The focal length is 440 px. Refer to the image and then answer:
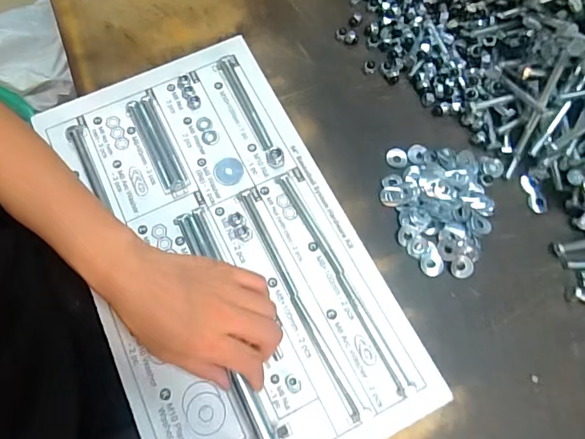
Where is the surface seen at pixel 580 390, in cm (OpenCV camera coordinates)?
(23.0, 13.7, 41.9)

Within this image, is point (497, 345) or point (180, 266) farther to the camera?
point (497, 345)

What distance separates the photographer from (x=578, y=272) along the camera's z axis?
443 millimetres

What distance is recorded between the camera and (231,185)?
42.5 cm

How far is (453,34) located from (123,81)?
35.0 cm

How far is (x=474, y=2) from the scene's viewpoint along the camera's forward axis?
0.46 meters

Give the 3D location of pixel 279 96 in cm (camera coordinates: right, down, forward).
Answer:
(-1.5, -13.1, 46.4)

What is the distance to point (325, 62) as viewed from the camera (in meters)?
0.48

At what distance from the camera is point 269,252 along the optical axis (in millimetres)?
413

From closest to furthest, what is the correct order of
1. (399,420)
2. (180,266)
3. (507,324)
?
(180,266), (399,420), (507,324)

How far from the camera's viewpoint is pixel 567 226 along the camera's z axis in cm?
45.6

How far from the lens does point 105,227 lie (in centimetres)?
32.8

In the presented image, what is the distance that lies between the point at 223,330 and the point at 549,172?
0.34 meters

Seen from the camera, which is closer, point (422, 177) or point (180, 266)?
point (180, 266)

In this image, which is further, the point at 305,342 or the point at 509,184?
the point at 509,184

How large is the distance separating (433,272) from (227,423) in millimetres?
219

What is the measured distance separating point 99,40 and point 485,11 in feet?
1.34

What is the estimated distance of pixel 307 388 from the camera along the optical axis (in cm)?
38.5

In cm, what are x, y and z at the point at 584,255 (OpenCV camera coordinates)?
(25.5, 2.9, 44.3)

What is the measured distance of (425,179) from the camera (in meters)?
0.45

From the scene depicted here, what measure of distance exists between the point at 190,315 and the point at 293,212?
0.15 metres

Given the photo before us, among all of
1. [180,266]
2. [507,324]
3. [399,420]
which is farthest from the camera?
[507,324]

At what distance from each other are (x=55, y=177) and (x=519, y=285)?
41.0cm
